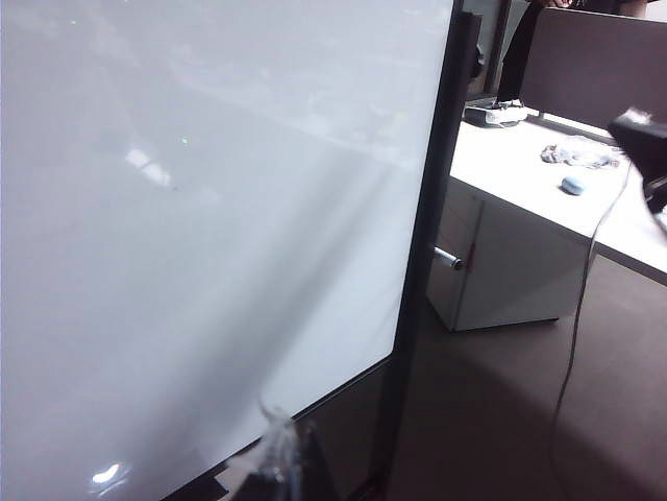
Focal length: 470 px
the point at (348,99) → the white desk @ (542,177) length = 93 cm
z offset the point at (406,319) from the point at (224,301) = 26 cm
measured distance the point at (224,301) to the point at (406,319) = 34 cm
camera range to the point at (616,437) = 147 cm
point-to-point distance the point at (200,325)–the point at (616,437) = 151 cm
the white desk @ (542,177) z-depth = 123 cm
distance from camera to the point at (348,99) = 45 cm
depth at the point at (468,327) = 184 cm
